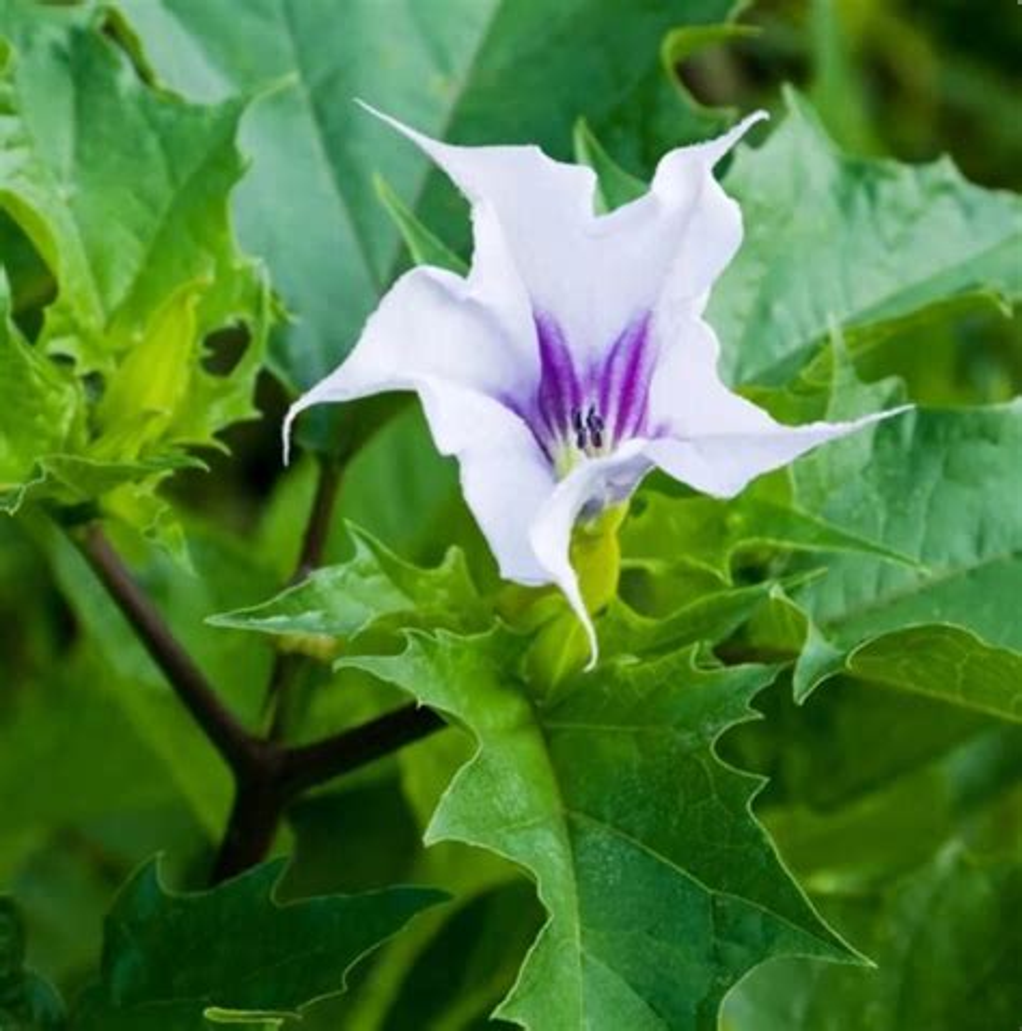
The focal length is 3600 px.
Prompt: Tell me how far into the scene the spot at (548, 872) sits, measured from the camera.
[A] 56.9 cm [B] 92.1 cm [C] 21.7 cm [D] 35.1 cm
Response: D

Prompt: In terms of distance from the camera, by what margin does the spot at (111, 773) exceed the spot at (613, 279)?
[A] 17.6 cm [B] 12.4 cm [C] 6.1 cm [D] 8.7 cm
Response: A

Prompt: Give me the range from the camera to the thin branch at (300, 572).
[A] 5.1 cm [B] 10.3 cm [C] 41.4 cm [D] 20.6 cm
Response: C

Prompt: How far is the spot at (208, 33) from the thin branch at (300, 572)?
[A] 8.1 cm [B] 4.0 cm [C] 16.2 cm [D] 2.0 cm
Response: A

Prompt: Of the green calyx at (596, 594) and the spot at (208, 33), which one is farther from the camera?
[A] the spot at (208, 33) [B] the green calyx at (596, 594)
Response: A

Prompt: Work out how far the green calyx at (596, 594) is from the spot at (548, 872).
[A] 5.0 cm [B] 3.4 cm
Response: B

